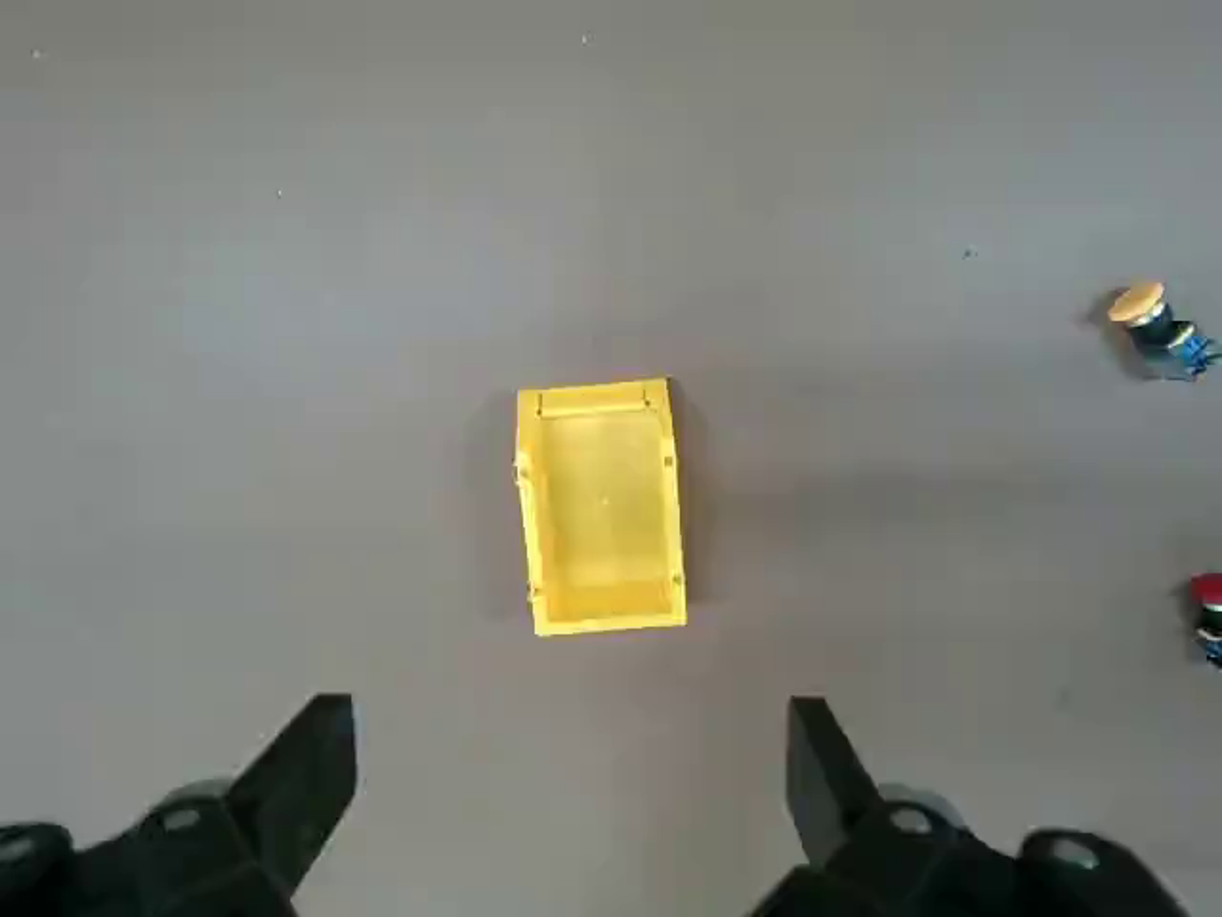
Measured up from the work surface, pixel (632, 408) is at 2.8 centimetres.
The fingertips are 45.1 centimetres off the work surface.
